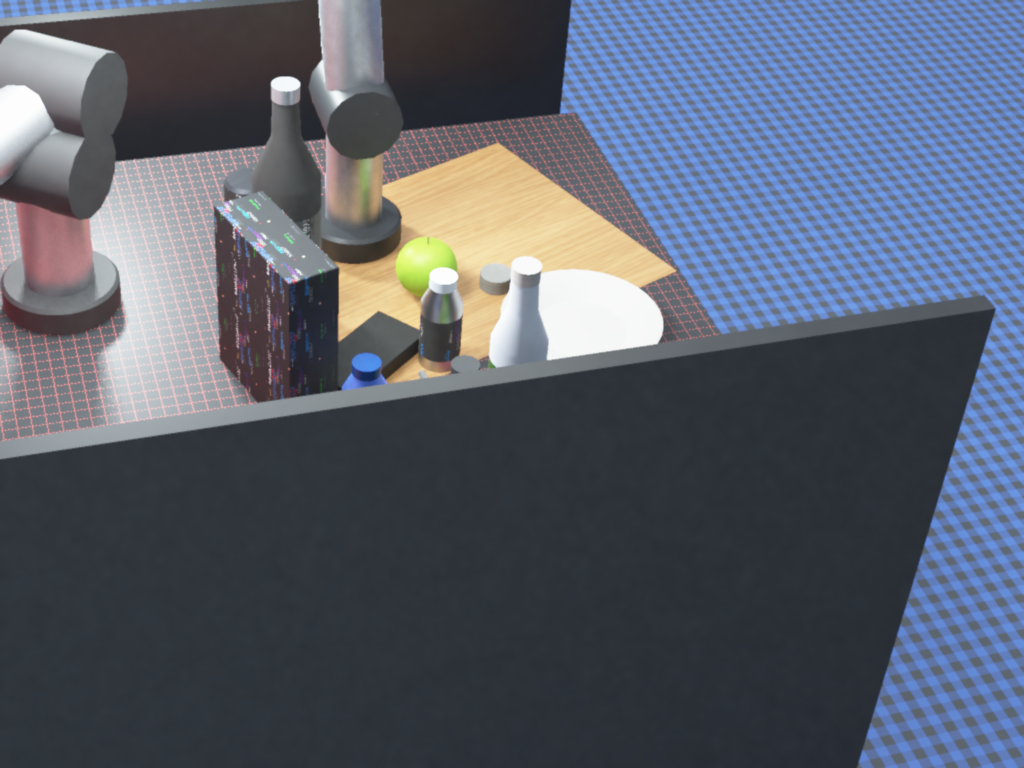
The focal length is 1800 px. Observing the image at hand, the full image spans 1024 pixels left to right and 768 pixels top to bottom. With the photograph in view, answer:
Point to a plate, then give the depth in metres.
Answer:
[594,313], 2.111 metres

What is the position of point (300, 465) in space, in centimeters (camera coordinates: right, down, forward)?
(-16.7, 6.4, 141.6)

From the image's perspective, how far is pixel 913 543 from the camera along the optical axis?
172.9cm

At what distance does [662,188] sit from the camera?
11.379 ft

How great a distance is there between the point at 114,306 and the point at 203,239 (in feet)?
0.585

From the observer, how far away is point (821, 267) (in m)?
3.300

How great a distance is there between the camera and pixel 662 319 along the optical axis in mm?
2083

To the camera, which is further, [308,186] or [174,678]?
[308,186]

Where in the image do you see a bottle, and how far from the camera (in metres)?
[440, 322], 1.967 metres

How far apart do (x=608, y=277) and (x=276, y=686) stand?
2.502 feet

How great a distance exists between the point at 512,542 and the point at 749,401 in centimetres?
23.7

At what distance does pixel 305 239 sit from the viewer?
183.6 centimetres

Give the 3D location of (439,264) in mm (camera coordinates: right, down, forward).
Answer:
(-84, -138, 2077)

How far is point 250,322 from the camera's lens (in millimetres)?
1891

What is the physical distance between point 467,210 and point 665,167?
1.327m

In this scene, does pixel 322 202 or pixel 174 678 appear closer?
pixel 174 678

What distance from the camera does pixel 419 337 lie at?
6.575ft

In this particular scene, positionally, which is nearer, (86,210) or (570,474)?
(570,474)

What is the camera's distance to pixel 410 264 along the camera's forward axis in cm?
207.8
